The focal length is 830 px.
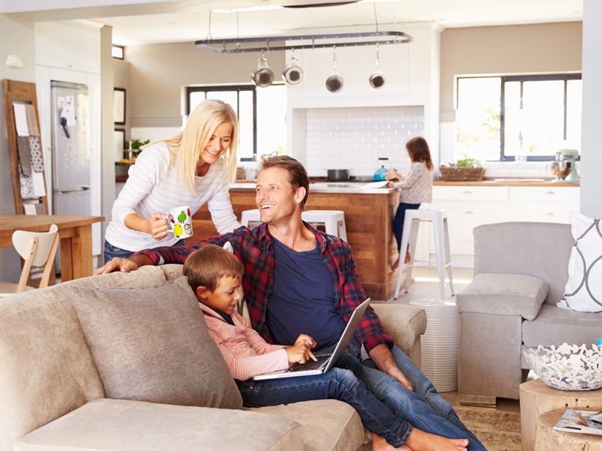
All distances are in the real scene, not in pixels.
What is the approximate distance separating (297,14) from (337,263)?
5.65m

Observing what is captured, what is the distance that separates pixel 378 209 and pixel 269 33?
3.57 metres

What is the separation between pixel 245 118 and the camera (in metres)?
10.2

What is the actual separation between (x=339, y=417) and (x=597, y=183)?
2.93 meters

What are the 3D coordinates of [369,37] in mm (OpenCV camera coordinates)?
(727, -2007, 8865)

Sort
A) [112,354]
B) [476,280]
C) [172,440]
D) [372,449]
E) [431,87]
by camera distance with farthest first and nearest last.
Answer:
[431,87]
[476,280]
[372,449]
[112,354]
[172,440]

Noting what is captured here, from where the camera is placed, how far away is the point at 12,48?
21.0 ft

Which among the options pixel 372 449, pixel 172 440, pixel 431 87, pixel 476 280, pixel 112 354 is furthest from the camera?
pixel 431 87

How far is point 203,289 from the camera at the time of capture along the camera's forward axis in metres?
2.60

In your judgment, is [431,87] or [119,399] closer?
[119,399]

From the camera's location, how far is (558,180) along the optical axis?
8.54m

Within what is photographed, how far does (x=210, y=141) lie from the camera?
3.06 m

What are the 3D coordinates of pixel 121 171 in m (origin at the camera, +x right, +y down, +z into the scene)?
(-2.09, -0.63, 9.61)

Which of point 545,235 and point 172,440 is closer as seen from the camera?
point 172,440

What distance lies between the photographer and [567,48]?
28.6 feet

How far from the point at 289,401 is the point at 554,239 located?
225 centimetres

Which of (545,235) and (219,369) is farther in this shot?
(545,235)

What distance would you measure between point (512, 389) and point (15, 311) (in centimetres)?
252

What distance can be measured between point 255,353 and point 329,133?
7.05m

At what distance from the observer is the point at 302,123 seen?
9543mm

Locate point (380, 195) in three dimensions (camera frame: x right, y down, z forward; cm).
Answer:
(64, -24, 669)

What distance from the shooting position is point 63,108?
24.4ft

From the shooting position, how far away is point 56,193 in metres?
7.37
